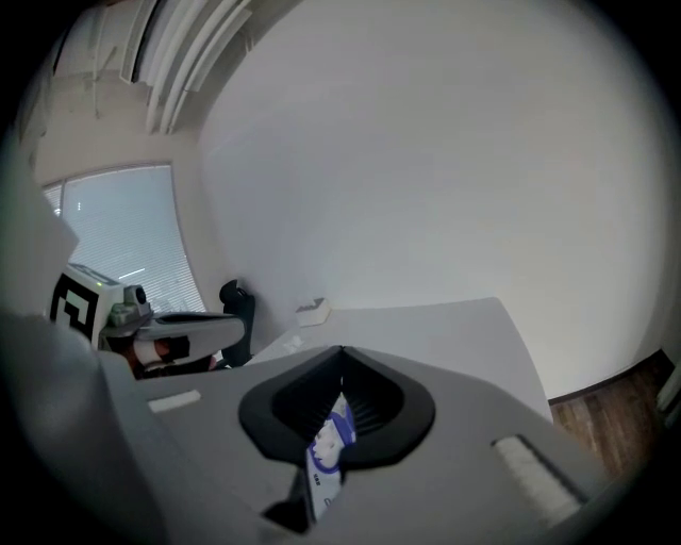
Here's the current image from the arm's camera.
Query: distance from camera to the spot at <214, 224>?
Result: The spot at <214, 224> sits 1.112 meters from the camera.
Query: What distance is the spot at <364, 193> from the camera at?
Result: The distance between the camera and the spot at <364, 193> comes out to 0.495 meters.
Query: Estimate depth: the spot at <431, 180>.
Result: In camera coordinates, the spot at <431, 180> has a depth of 0.385 meters.
Query: I'd like to know the distance between the spot at <259, 311> and the spot at <214, 224>.
Result: Measured in 3D, the distance from the spot at <259, 311> to the spot at <214, 224> is 0.835 meters.
Query: Find the real distance, not the image one, between the spot at <345, 188> and the spot at <431, 180>.
Result: The distance of the spot at <345, 188> from the spot at <431, 180> is about 0.279 meters.
Query: Roughly how far is the spot at <238, 256> from the spot at <267, 326> in the actual scene?
Result: Straight-line distance, the spot at <238, 256> to the spot at <267, 326>: 0.549 meters.
Query: is the spot at <345, 188> behind the spot at <267, 326> depth-wise
Result: no
Query: the depth at the spot at <238, 256>?
Result: Along the camera's viewing axis, the spot at <238, 256> is 1.010 meters out.
